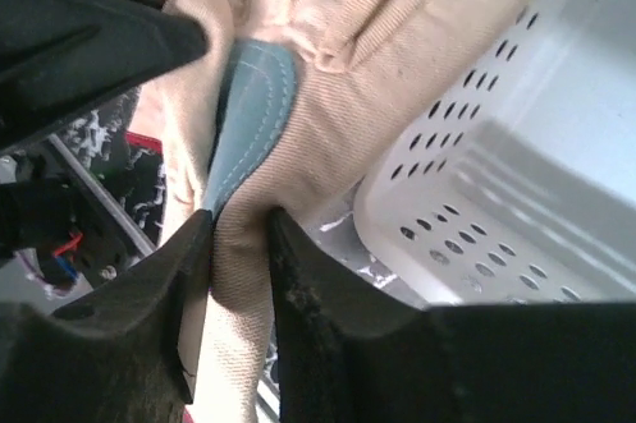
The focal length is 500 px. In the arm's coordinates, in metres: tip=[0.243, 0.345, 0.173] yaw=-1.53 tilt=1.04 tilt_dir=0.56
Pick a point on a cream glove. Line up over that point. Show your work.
Cream glove: pixel (381, 26)
Where the gripper would land: (358, 199)
Gap right in the image ≈ 0.037 m
Gap up in the image ≈ 0.055 m
Image right, in the arm's axes = (cos(yaw), sin(yaw)) = (cos(-1.53), sin(-1.53)) = (0.041, -0.999)
Image up, in the arm's axes = (-sin(yaw), cos(yaw)) = (0.999, 0.041)
Move = gap right × image right + gap up × image up = 0.037 × (0.041, -0.999) + 0.055 × (0.999, 0.041) = (0.056, -0.035) m
New position = tip + move = (0.243, 0.345) + (0.056, -0.035) = (0.299, 0.310) m
Distance to move = √(0.056² + (-0.035)²) = 0.066 m
Lined up before the move (within 0.02 m)? 0.066 ≥ 0.02, so no
